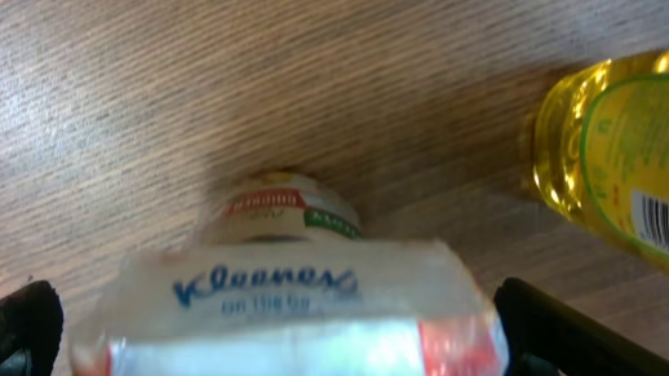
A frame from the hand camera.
Operator: Is the bottle near (612, 122) right of the gripper or left of it?
Robot: right
Operator: The bottle near (612, 122): still ahead of the fingertips after they advance 0.076 m in the direction they face?
Robot: no
Operator: To aim the TCP right at the bottle near (612, 122), is that up or down in the image?
Robot: up
